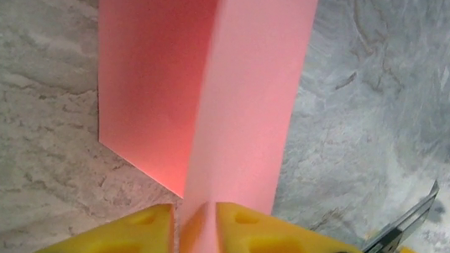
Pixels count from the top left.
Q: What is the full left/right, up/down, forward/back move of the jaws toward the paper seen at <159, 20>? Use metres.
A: left: 0.008 / up: 0.054 / forward: 0.011
